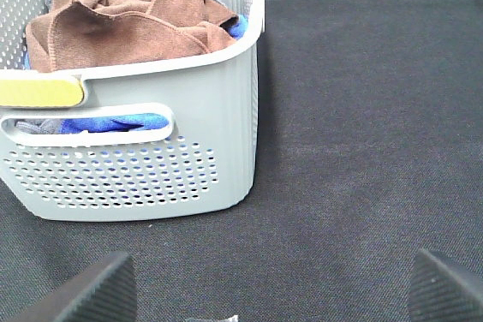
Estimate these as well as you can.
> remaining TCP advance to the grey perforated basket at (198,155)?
23.5 cm
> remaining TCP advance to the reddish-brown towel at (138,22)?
37.9 cm
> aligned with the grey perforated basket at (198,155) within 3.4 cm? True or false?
False
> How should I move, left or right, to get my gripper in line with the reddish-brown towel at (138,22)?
Left
